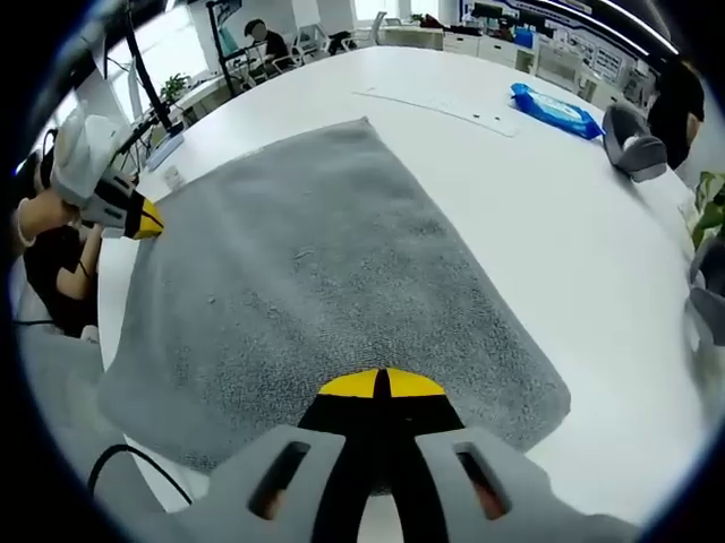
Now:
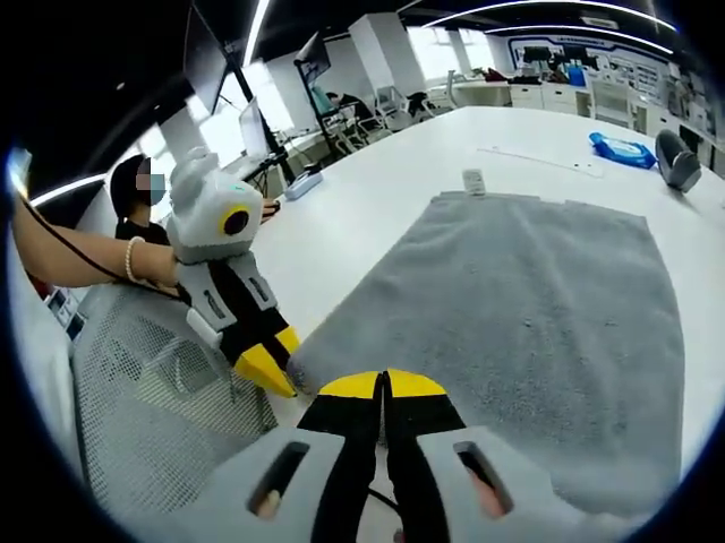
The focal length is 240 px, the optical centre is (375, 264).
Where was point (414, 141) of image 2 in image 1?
[286, 85]
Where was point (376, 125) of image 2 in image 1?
[291, 64]
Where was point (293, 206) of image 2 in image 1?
[149, 179]
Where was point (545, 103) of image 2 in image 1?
[479, 54]
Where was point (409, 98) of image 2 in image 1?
[331, 38]
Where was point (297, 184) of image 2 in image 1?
[156, 153]
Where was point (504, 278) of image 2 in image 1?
[266, 313]
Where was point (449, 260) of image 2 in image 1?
[218, 273]
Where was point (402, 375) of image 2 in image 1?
on the gripper
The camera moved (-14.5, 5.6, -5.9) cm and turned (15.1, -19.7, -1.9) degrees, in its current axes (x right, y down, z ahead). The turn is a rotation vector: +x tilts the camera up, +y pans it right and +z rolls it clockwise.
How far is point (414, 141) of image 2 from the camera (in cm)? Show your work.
In image 1: (286, 85)
Lens distortion: too large to triangulate
Depth by eye ≈ 65.6 cm
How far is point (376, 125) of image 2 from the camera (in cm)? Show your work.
In image 1: (291, 64)
Lens distortion: too large to triangulate
Depth by eye ≈ 307.0 cm
